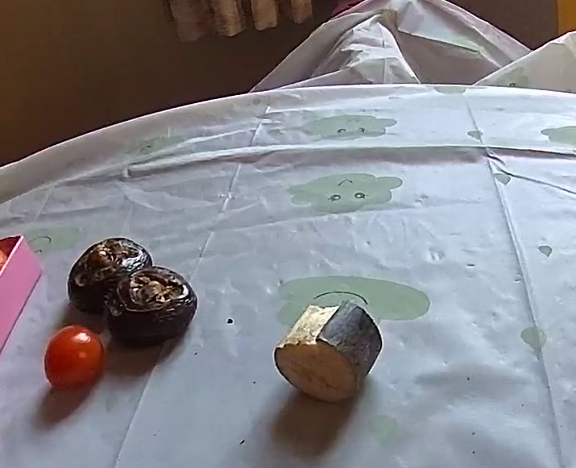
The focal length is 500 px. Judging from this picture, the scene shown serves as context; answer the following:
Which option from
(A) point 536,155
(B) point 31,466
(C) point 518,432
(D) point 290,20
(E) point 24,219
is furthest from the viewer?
(D) point 290,20

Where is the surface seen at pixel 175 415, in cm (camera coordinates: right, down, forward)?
(-4.7, 7.1, 18.7)

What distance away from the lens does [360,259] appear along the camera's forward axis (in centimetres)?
24.6

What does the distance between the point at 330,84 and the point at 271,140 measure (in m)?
0.220

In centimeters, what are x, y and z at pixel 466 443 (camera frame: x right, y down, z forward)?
(6.2, 7.0, 15.2)

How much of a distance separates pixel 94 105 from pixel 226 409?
1.335 metres

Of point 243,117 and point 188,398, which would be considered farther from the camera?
point 243,117

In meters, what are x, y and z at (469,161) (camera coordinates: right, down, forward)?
(0.116, -0.052, 0.307)

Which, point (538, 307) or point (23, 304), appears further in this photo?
point (23, 304)

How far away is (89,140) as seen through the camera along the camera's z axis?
0.433m

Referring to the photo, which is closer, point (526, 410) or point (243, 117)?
point (526, 410)

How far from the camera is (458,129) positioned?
34.7cm

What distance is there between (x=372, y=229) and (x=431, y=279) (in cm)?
5.0

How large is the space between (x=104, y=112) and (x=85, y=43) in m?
0.215

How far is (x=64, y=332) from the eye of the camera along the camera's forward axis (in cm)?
21.2

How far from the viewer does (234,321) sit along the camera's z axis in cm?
22.6

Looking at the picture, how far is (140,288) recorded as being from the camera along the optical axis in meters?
0.227

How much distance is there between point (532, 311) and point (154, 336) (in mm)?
170

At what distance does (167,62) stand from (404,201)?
3.633 ft

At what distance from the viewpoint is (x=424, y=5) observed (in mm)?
673

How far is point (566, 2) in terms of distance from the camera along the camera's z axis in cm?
82.4

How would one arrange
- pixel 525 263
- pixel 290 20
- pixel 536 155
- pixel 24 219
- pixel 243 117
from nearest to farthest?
pixel 525 263 → pixel 536 155 → pixel 24 219 → pixel 243 117 → pixel 290 20

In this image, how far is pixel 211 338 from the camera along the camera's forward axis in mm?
220
